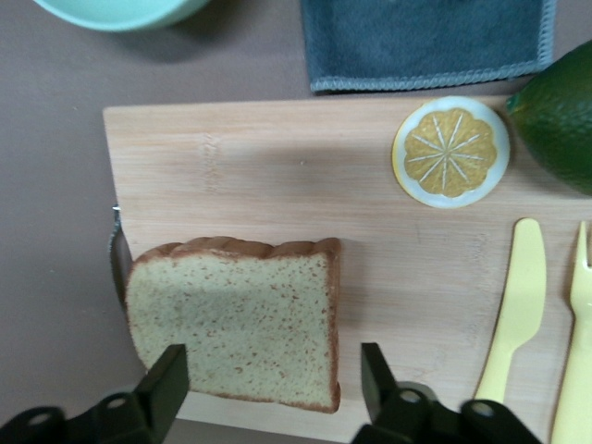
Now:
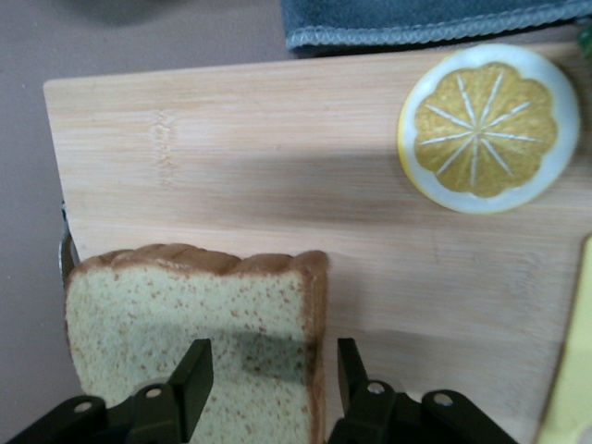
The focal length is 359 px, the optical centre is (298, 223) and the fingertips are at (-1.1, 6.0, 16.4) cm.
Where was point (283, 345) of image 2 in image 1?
[311, 308]
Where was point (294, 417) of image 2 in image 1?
[318, 361]
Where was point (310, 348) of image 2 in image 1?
[332, 308]
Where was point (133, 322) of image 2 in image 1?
[188, 299]
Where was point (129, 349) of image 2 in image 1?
[183, 321]
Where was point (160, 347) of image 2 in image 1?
[211, 317]
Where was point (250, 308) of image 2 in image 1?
[286, 282]
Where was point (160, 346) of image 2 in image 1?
[211, 316]
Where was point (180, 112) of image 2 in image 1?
[225, 135]
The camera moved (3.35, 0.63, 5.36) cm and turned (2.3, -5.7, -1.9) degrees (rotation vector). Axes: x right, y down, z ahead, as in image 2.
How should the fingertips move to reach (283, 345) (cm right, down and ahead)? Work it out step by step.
Match in image 1: (311, 308)
Lens distortion: small
With the camera's turn undone = (311, 308) rotated by (-2.3, 5.7, 1.9) degrees = (344, 325)
Parallax in x = 344 - 283 = 61 px
Pixels from centre = 344 - 298 = 46 px
Depth = (focal length × move right - pixels from centre × move ahead) / parallax = (359 × 3.35 - 46 × 5.36) / 61 = (1202.65 - 246.56) / 61 = 956.09 / 61 = 15.7 cm
Right of the camera = (x - centre x) × depth / focal length = (283 - 298) × 15.7 / 359 = -0.7 cm
Down from the camera = (y - centre y) × depth / focal length = (345 - 223) × 15.7 / 359 = 5.3 cm
From the fingertips = (right, down, depth) - fingertips = (-0.7, 5.3, 15.7) - (-1.1, 6.0, 16.4) = (0.4, -0.7, -0.7) cm
Is that point where the fingertips would close? yes
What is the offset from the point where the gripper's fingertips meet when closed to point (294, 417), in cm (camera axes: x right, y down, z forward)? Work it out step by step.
Match in image 1: (318, 361)
Lens distortion: small
With the camera's turn undone = (318, 361) rotated by (-2.3, 5.7, 1.9) degrees = (350, 381)
Parallax in x = 350 - 294 = 56 px
Pixels from centre = 350 - 298 = 52 px
Depth = (focal length × move right - pixels from centre × move ahead) / parallax = (359 × 3.35 - 52 × 5.36) / 56 = (1202.65 - 278.72) / 56 = 923.93 / 56 = 16.5 cm
Right of the camera = (x - centre x) × depth / focal length = (294 - 298) × 16.5 / 359 = -0.2 cm
Down from the camera = (y - centre y) × depth / focal length = (417 - 223) × 16.5 / 359 = 8.9 cm
From the fingertips = (right, down, depth) - fingertips = (-0.2, 8.9, 16.5) - (-1.1, 6.0, 16.4) = (0.9, 2.9, 0.1) cm
Is that point where the fingertips would close? no
